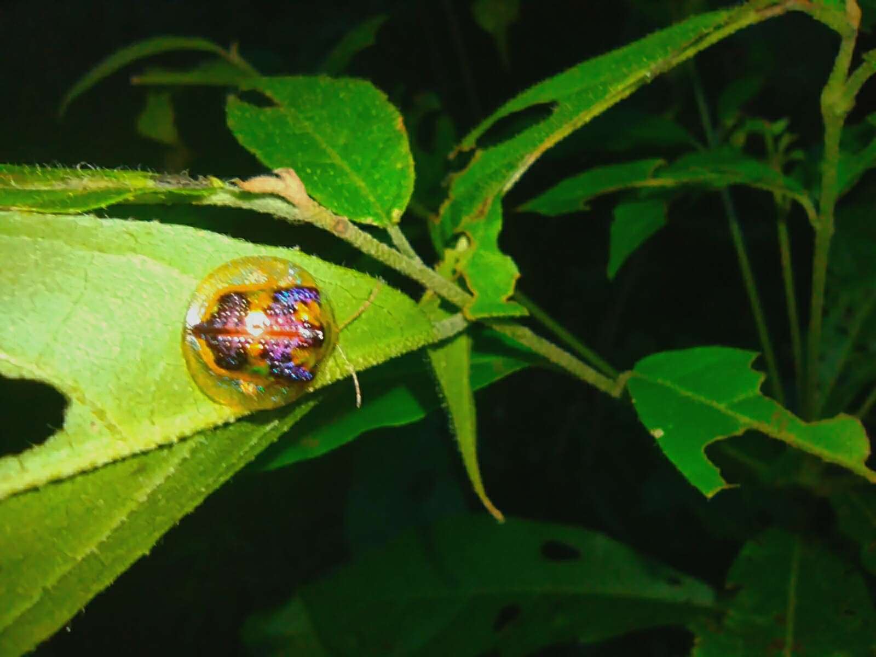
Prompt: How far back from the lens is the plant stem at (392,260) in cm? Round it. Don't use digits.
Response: Eight centimetres

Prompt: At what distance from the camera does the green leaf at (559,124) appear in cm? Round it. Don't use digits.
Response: Eight centimetres

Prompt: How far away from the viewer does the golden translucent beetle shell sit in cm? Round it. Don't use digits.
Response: Nine centimetres

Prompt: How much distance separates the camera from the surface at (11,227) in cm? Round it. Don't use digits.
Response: Seven centimetres

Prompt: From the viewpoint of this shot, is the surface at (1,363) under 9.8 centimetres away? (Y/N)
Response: Y

